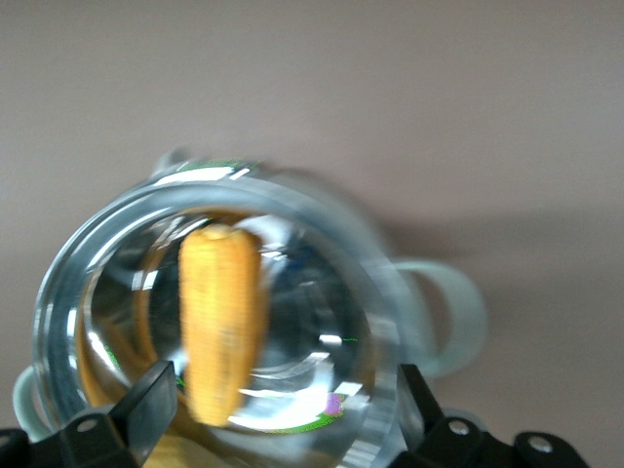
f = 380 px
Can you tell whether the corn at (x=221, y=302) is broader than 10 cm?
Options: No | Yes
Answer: No
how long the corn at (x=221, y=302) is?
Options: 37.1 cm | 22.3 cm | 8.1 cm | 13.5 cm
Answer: 13.5 cm
